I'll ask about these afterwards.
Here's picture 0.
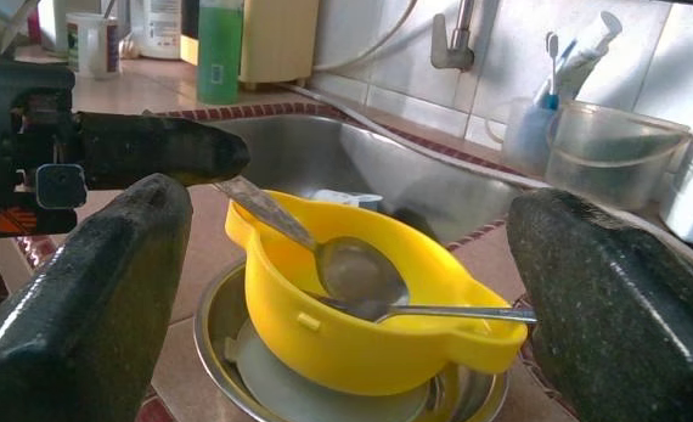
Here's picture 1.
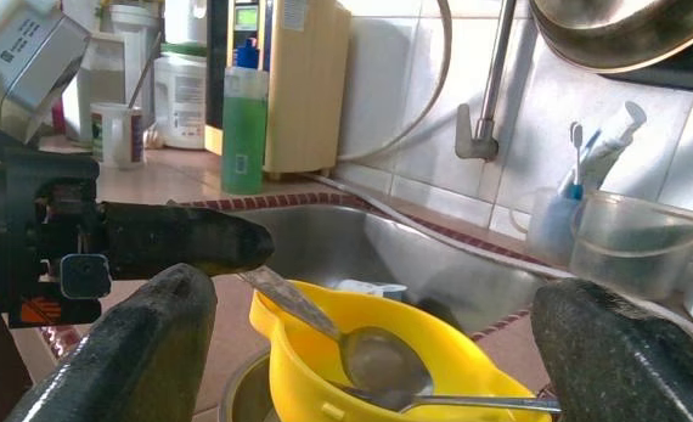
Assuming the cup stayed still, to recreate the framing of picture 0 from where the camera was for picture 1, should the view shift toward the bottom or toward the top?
Toward the bottom.

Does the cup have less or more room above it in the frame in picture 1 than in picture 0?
More.

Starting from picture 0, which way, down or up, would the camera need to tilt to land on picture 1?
Up.

